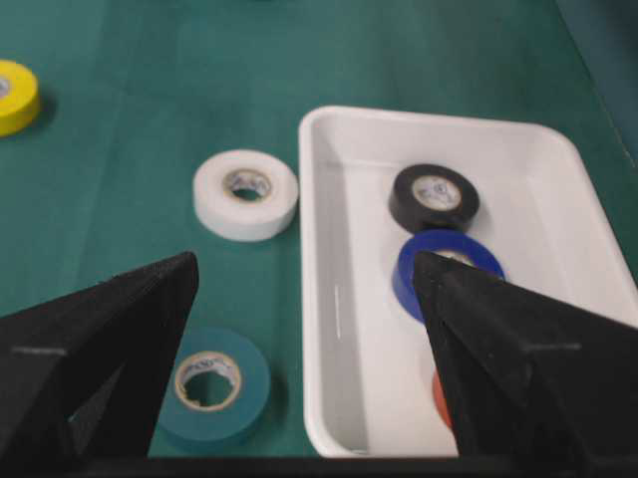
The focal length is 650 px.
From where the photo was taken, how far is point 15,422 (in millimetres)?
79

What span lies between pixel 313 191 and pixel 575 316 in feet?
1.127

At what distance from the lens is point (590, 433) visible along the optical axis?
0.077 meters

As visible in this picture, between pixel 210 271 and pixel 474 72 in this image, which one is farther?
pixel 474 72

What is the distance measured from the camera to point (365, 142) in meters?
0.511

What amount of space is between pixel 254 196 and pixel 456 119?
0.558ft

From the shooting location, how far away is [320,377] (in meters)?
0.349

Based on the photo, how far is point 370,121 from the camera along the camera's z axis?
0.498m

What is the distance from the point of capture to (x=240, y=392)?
0.364m

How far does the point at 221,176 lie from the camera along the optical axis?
1.533 feet

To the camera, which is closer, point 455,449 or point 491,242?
point 455,449

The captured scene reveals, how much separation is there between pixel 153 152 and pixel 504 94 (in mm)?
335

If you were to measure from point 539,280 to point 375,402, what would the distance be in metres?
0.167

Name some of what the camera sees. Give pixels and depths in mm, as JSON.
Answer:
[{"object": "teal roll", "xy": [212, 383], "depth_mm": 383}]

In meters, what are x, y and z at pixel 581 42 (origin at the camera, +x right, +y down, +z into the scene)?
(0.276, -0.213, 0.667)

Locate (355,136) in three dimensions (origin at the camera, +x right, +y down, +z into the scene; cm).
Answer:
(3.2, -8.7, 50.7)

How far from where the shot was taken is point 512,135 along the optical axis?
1.695 ft
